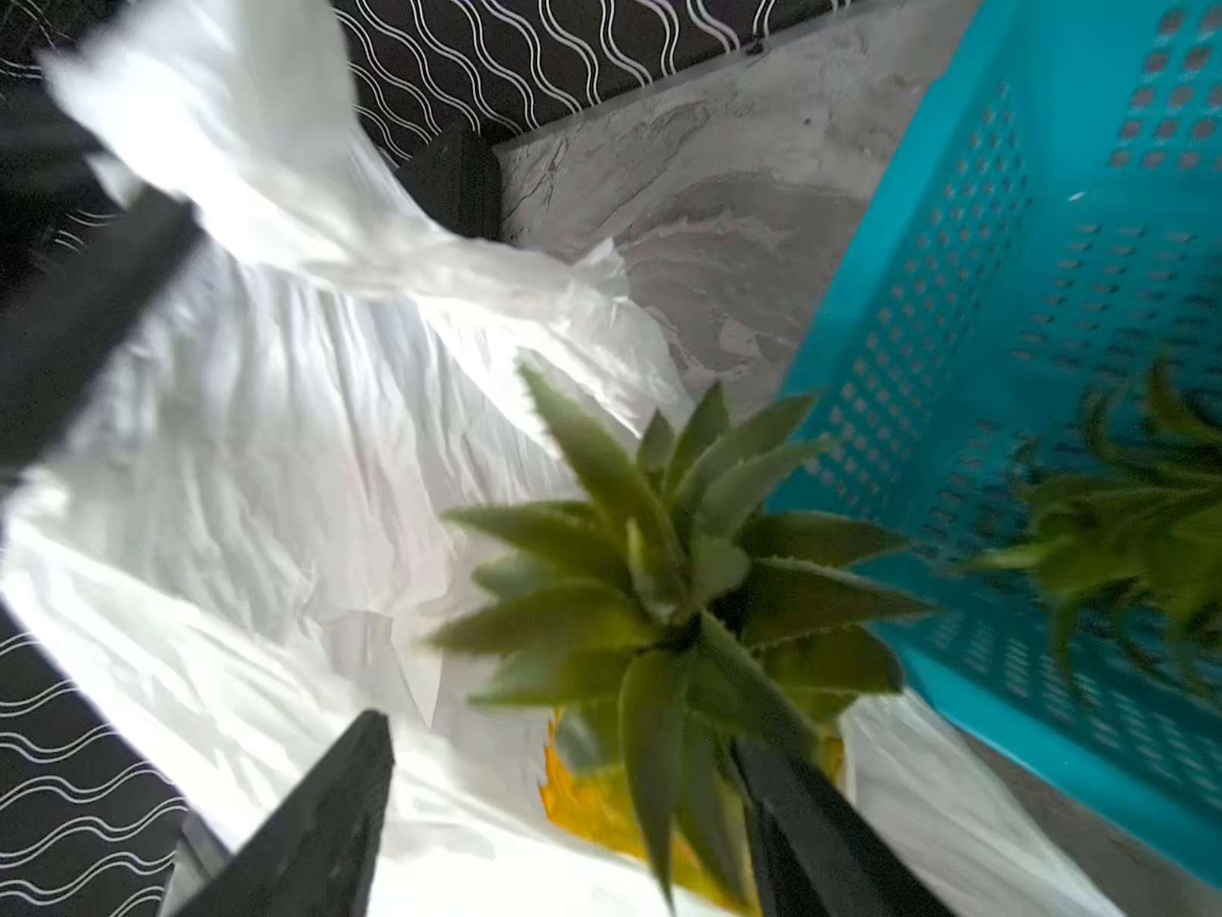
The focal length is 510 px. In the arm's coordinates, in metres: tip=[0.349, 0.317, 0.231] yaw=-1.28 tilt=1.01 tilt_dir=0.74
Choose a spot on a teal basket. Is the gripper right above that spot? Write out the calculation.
Teal basket: at (1126, 238)
Spot straight below the gripper: (812, 709)
Gap right in the image ≈ 0.169 m
Gap up in the image ≈ 0.191 m
Image right, in the arm's axes = (cos(yaw), sin(yaw)) = (cos(-1.28), sin(-1.28)) = (0.287, -0.958)
Image up, in the arm's axes = (-sin(yaw), cos(yaw)) = (0.958, 0.287)
Move = gap right · image right + gap up · image up = 0.169 · (0.287, -0.958) + 0.191 · (0.958, 0.287) = (0.231, -0.107) m
Target = tip + move = (0.349, 0.317) + (0.231, -0.107) = (0.580, 0.210) m
Distance to move = √(0.231² + (-0.107)²) = 0.255 m
Lined up (within 0.02 m)? 0.255 ≥ 0.02, so no
